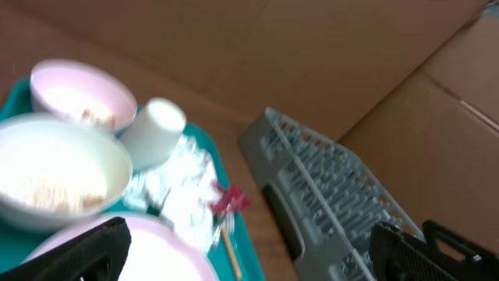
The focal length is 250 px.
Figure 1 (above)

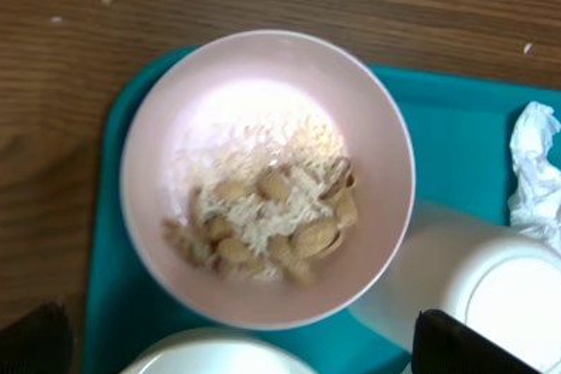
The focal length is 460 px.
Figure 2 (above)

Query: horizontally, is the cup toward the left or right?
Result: Right.
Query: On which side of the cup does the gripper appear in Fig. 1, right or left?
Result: Right.
